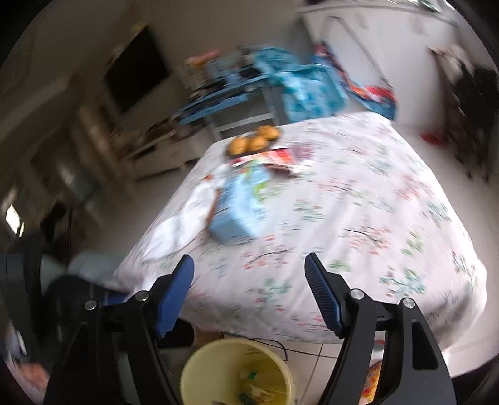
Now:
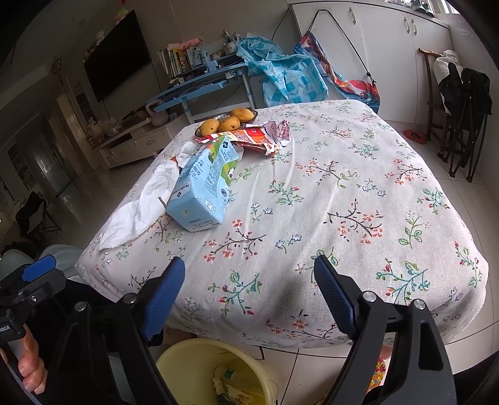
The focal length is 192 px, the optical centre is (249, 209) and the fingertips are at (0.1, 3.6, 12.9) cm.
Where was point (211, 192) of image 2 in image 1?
[247, 211]
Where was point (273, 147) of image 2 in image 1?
[298, 167]
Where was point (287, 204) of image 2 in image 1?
[310, 221]
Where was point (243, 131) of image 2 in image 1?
[270, 153]
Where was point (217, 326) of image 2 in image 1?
[252, 322]
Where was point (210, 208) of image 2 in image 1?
[247, 226]
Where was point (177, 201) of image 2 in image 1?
[220, 220]
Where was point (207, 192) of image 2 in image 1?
[244, 212]
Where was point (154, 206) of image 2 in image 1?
[194, 222]
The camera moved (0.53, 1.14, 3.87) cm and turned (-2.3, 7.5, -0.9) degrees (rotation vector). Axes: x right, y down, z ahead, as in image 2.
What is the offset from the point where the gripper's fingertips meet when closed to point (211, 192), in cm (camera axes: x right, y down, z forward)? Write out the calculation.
Same point in image 1: (247, 211)
Lens distortion: small
Corrected for the turn = (247, 211) rotated by (2.3, -7.5, 0.9) degrees = (222, 203)
Shift in x = 222 − 211 = 11 px
Pixels from centre = 222 − 249 = -27 px
Depth = (focal length × move right − pixels from centre × move ahead) ÷ shift = (192 × 0.53 − (-27) × 3.87) ÷ 11 = (101.76 − (-104.49)) ÷ 11 = 206.25 ÷ 11 = 18.8 cm
Right of the camera = (x − centre x) × depth ÷ focal length = (211 − 249) × 18.8 ÷ 192 = -3.7 cm
Down from the camera = (y − centre y) × depth ÷ focal length = (192 − 209) × 18.8 ÷ 192 = -1.7 cm
Offset = (right, down, depth) − fingertips = (-3.7, -1.7, 18.8) − (0.1, 3.6, 12.9) = (-3.8, -5.3, 5.9) cm
Is that point where the fingertips would close? no
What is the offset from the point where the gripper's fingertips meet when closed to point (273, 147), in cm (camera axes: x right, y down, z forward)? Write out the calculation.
Same point in image 1: (298, 167)
Lens distortion: too large to triangulate
Estimated depth ≈ 26.1 cm
Right of the camera ≈ 3.4 cm
Down from the camera ≈ -8.8 cm
Offset = (right, down, depth) − fingertips = (3.4, -8.8, 26.1) − (0.1, 3.6, 12.9) = (3.3, -12.4, 13.2) cm
Is that point where the fingertips would close? no
